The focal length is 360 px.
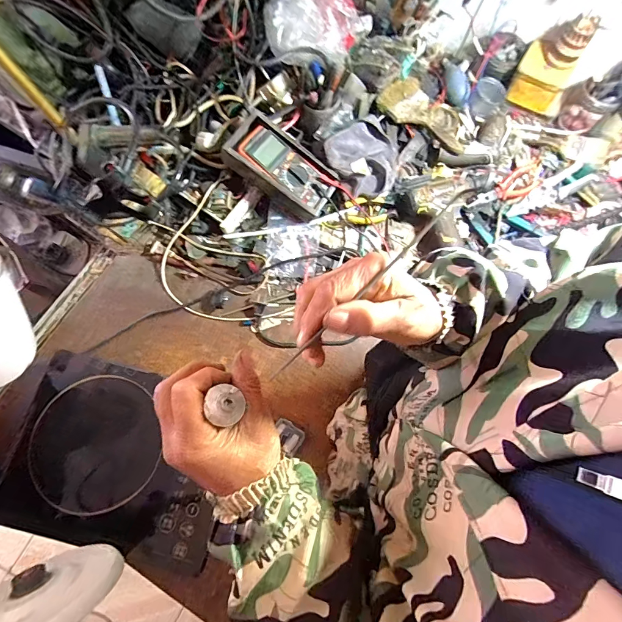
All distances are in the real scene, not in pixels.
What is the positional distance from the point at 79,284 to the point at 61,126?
347 mm

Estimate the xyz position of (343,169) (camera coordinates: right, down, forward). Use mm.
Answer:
(64, -280, 706)

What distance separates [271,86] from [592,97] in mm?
673

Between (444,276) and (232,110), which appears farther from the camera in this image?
(232,110)

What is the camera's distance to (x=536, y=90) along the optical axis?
778mm

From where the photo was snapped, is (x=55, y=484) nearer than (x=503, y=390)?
No

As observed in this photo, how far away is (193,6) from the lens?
72.8 cm

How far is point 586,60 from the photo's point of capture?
2.358 ft

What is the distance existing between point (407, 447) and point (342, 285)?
168mm

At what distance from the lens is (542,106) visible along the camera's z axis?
31.54 inches

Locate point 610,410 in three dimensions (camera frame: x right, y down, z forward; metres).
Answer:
(0.167, 0.055, 0.201)

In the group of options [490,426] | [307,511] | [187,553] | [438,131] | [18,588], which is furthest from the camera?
[438,131]

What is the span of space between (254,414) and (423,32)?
37.33 inches

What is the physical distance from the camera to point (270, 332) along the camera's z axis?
70.4 centimetres

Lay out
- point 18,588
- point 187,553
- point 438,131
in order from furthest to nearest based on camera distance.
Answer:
point 438,131 → point 187,553 → point 18,588

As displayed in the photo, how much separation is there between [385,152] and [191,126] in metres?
0.39

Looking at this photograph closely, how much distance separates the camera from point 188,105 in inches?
28.11

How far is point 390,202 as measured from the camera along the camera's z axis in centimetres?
73.2

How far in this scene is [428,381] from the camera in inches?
14.30

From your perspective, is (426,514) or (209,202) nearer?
(426,514)

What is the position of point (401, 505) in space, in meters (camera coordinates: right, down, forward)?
(0.076, 0.163, 0.305)

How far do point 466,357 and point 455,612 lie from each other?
7.20 inches

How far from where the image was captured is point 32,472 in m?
0.57
